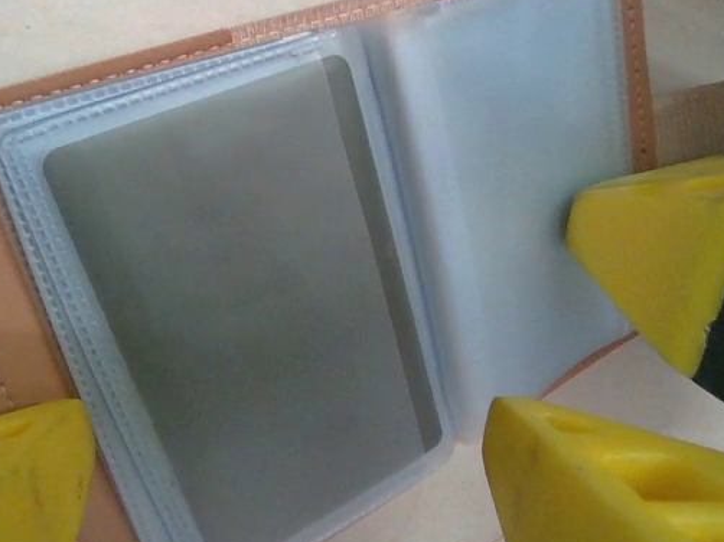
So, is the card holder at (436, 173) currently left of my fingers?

No

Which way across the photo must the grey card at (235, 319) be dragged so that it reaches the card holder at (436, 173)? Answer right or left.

Right

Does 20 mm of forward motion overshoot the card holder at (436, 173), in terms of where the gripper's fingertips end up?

No

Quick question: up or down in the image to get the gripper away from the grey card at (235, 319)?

Down

